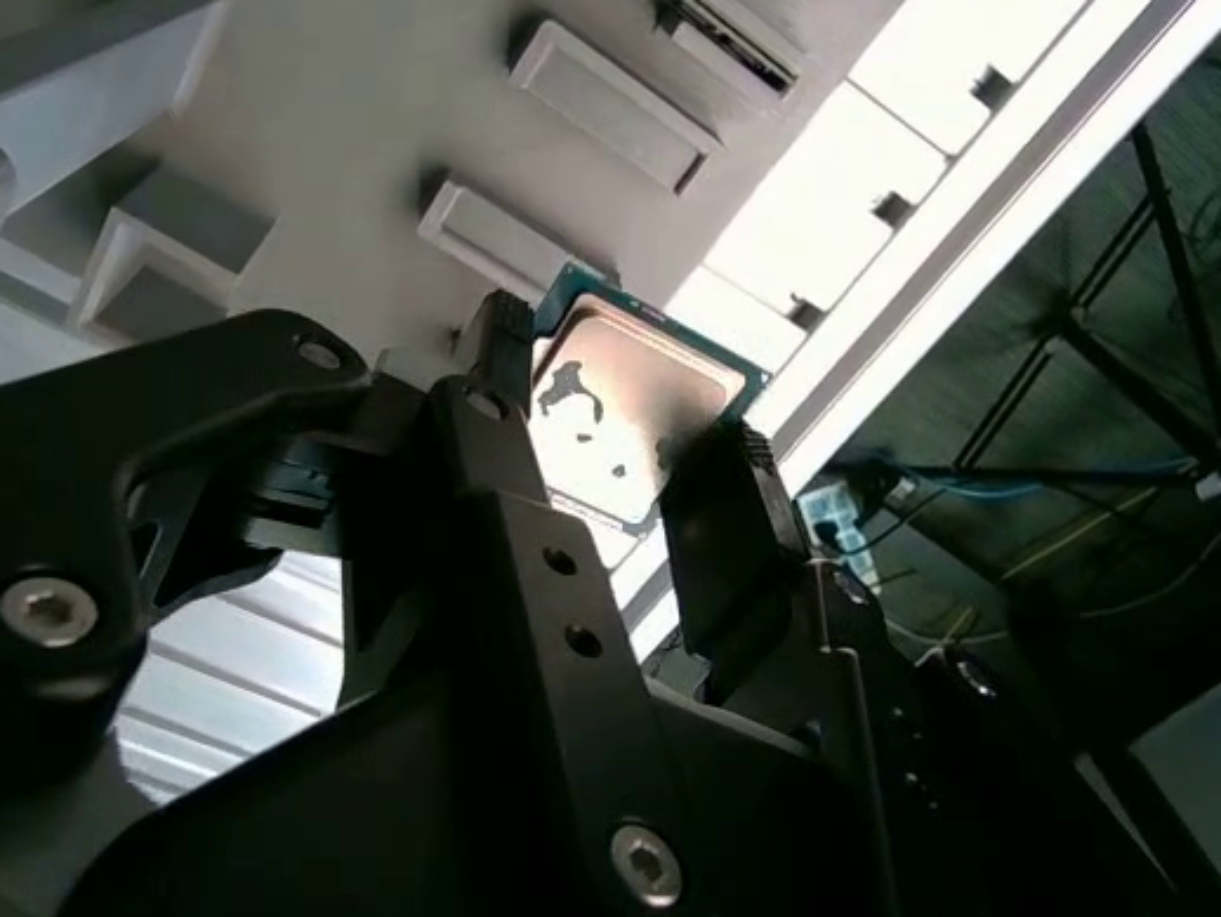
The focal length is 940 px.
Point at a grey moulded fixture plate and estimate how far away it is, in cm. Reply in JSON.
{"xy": [557, 67], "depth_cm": 23.4}
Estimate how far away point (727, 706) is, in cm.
11.9
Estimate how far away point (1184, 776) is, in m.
1.12
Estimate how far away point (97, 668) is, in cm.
6.3
